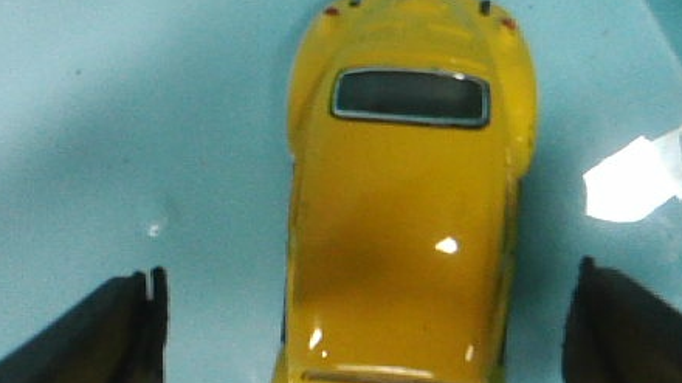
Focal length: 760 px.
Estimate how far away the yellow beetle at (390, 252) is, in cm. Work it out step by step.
Real size ~ 3.9 cm
Edges: (289, 242), (512, 264)
Apparent size = sqrt((512 - 289)**2 + (264 - 242)**2) = 224 px
Distance from the camera = focal length * real size / apparent size = 760 * 3.9 / 224 = 13.2 cm
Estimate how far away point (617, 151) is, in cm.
15.9
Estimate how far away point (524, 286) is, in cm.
16.3
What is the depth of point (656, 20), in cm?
15.4
